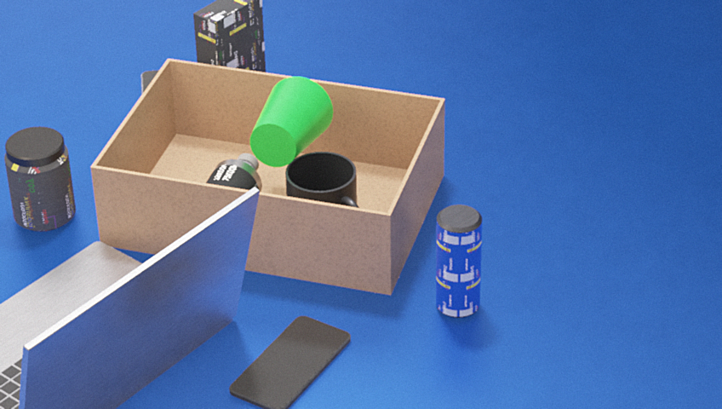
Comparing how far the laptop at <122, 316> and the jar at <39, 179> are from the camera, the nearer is the laptop.
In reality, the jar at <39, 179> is 0.08 metres wide.
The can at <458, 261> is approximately 0.05 metres in width.
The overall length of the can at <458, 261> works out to 0.14 metres.
